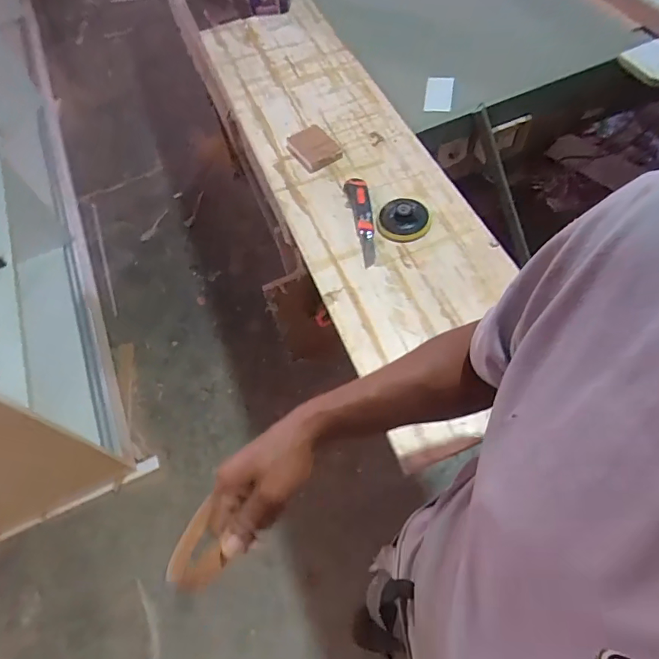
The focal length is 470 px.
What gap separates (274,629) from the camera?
1.316 metres

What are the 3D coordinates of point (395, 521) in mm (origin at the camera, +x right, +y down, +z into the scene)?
(191, 554, 1364)

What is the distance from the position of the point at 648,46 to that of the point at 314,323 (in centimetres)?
107.5

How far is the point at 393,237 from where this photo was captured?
842mm

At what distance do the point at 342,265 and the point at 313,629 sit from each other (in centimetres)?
106.7

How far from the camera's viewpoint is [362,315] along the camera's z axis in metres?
0.761

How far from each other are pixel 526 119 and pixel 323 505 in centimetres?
113.5

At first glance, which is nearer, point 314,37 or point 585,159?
point 314,37

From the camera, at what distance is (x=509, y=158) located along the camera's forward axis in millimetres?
1214

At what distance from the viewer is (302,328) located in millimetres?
1463

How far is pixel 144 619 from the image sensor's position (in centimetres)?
133.3

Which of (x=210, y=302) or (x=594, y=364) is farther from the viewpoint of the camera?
(x=210, y=302)

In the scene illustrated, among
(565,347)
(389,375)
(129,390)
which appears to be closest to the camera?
(565,347)

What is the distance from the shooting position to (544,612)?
0.268 meters

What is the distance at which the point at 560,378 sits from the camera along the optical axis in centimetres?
26.9

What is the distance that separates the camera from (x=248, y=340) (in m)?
1.760

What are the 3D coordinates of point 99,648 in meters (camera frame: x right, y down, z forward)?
(-0.640, 0.888, 1.316)

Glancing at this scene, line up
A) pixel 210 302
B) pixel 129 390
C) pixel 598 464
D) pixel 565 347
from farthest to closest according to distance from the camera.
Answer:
pixel 210 302 > pixel 129 390 > pixel 565 347 > pixel 598 464

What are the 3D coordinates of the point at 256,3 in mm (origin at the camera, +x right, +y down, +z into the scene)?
(-191, -853, 1238)

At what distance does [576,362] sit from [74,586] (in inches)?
63.03

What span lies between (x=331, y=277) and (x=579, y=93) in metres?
0.854

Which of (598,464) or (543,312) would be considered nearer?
(598,464)

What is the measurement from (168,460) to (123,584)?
0.367 m
